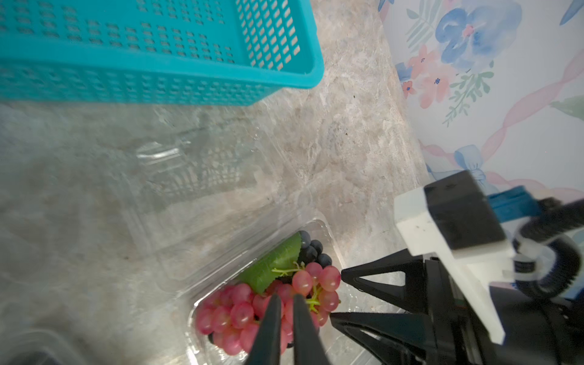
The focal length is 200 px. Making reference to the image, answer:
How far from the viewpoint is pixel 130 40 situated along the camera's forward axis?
0.700 feet

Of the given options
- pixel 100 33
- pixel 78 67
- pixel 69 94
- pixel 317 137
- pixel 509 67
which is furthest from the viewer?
pixel 509 67

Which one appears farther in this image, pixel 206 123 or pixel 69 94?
pixel 206 123

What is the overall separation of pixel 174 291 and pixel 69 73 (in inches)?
7.10

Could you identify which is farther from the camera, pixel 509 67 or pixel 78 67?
pixel 509 67

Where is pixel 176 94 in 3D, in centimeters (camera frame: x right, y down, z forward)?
(-10.9, -8.4, 19.9)

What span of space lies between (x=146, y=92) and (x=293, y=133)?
0.617 ft

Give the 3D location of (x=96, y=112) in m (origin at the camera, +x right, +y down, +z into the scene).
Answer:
(-0.179, -0.065, 0.191)

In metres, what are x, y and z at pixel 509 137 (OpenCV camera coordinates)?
(0.474, -0.099, 0.436)

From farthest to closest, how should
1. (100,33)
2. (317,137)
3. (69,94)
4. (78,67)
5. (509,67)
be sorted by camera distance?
(509,67)
(317,137)
(100,33)
(69,94)
(78,67)

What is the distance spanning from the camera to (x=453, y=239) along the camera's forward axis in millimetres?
107

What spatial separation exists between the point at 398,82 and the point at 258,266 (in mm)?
552

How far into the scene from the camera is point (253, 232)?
0.818 feet

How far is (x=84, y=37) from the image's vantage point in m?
0.193

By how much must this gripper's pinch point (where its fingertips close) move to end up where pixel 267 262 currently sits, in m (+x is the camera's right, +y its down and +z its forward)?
(-0.018, 0.015, 0.090)

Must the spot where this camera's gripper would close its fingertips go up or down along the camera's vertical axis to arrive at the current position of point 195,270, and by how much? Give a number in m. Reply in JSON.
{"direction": "down", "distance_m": 0.030}

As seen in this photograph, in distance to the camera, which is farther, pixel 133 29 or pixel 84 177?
pixel 133 29

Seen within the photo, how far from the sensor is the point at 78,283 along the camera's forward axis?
16.5 cm

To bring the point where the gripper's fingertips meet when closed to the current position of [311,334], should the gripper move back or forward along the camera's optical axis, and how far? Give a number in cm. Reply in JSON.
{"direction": "back", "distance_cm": 2.7}

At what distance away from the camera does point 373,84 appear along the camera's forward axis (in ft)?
1.497

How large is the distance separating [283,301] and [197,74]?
0.174 metres

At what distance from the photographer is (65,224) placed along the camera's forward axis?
6.57 inches

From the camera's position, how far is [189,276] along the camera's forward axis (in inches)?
8.12

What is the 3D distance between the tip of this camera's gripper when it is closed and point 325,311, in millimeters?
117

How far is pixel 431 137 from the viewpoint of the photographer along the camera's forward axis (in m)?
0.550

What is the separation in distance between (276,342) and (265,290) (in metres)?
0.125

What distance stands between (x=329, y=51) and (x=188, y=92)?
306 millimetres
